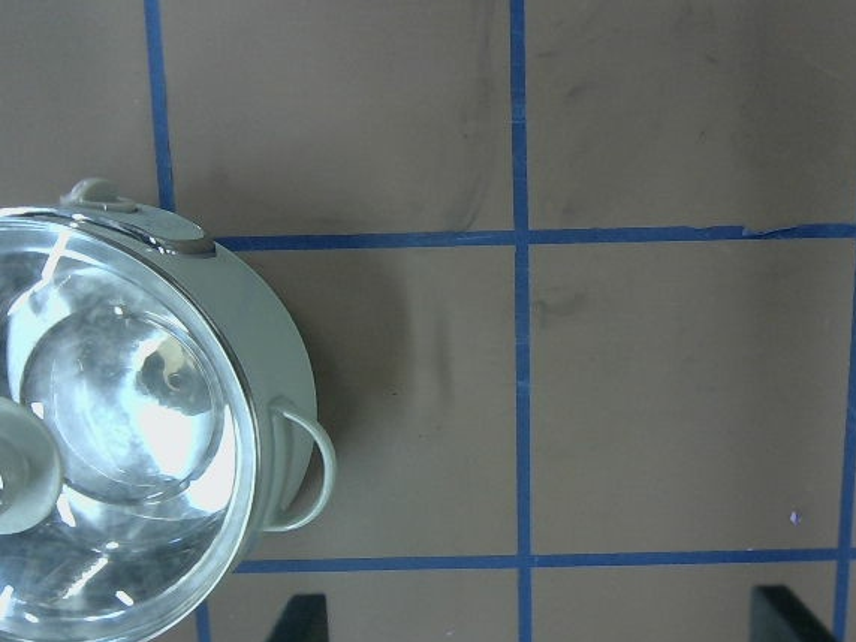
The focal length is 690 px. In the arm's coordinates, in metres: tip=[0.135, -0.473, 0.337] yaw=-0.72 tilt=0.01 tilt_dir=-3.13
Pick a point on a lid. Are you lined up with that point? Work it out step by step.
Lid: at (127, 436)
Where the gripper would land: (505, 381)
Offset right in the image ≈ -0.246 m
Offset up in the image ≈ -0.024 m
Image right, in the arm's axes = (cos(yaw), sin(yaw)) = (cos(-0.72), sin(-0.72)) = (0.752, -0.659)
Image up, in the arm's axes = (-sin(yaw), cos(yaw)) = (0.659, 0.752)
Move = offset right · image right + offset up · image up = -0.246 · (0.752, -0.659) + (-0.024) · (0.659, 0.752) = (-0.201, 0.144) m
Target = tip + move = (0.135, -0.473) + (-0.201, 0.144) = (-0.066, -0.329) m
Distance to move = √((-0.201)² + 0.144²) = 0.247 m
Lined up (within 0.02 m)? 0.247 ≥ 0.02, so no
